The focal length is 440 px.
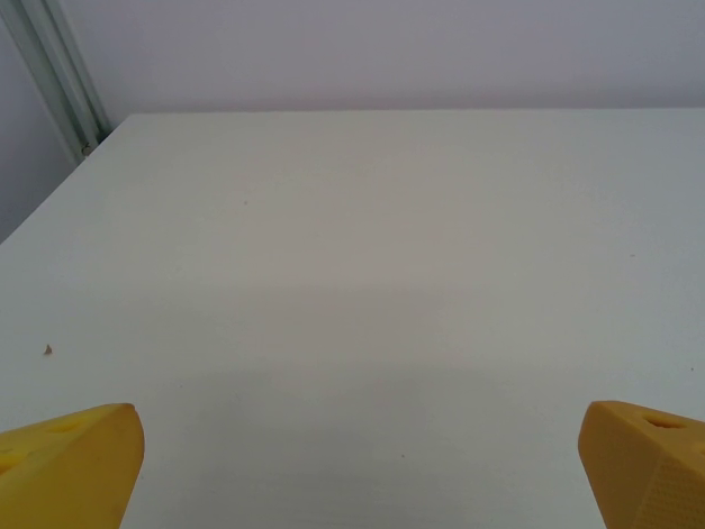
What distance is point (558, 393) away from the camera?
20.1 centimetres

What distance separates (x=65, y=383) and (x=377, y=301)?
153 mm

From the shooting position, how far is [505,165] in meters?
0.342

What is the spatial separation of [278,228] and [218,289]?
0.060m

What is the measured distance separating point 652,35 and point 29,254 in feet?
1.668

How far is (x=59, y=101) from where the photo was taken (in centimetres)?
38.5

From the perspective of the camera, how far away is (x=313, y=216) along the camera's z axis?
0.291 meters

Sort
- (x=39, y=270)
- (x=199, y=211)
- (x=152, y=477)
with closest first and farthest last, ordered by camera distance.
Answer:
1. (x=152, y=477)
2. (x=39, y=270)
3. (x=199, y=211)

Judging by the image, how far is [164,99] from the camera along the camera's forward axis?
449 mm

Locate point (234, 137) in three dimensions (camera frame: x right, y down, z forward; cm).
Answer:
(-10.1, -10.8, 37.4)

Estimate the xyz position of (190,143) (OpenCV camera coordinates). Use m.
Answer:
(-0.136, -0.102, 0.367)

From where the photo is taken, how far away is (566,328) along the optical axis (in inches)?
8.98

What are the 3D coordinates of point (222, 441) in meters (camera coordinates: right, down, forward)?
(-0.053, 0.073, 0.180)

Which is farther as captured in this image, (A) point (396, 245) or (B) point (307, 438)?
(A) point (396, 245)

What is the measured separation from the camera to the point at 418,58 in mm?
407

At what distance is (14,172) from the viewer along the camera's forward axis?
365 millimetres

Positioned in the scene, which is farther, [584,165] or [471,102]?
[471,102]

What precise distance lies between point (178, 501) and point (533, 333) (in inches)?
7.04

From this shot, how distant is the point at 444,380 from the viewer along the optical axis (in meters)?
0.208

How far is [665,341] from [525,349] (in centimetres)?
7.1

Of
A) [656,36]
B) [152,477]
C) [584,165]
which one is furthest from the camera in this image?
[656,36]

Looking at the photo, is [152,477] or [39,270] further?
[39,270]

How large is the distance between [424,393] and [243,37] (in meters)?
0.361
